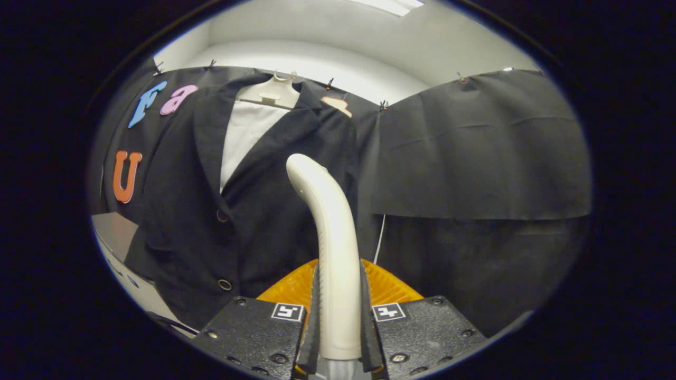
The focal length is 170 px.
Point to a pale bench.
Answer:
(113, 229)

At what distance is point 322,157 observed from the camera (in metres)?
0.287

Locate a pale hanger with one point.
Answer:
(272, 92)

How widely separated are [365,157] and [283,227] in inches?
31.96

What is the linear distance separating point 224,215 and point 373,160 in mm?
856

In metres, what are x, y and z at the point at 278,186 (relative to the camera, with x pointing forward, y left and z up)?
(0.240, 0.095, 0.009)

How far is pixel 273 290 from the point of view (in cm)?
8.2

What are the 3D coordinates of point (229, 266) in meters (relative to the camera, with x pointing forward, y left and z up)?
(0.175, 0.158, -0.120)

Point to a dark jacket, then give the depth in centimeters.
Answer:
(211, 211), 17.7 centimeters

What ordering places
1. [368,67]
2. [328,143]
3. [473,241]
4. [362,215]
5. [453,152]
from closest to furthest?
[328,143] < [473,241] < [453,152] < [362,215] < [368,67]

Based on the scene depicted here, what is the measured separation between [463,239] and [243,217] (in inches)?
25.10

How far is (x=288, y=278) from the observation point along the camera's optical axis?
3.86 inches

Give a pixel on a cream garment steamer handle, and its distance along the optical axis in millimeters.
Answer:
[331, 248], 110 millimeters

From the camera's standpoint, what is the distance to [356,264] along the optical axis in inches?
4.19

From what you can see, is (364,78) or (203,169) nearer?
(203,169)

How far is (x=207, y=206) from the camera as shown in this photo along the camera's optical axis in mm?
175

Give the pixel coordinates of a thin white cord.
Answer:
(379, 240)

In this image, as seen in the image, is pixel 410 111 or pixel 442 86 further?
pixel 410 111

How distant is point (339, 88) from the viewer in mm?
869

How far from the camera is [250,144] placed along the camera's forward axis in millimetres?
229

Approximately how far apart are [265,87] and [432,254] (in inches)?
32.43

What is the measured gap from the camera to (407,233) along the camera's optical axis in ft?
2.370
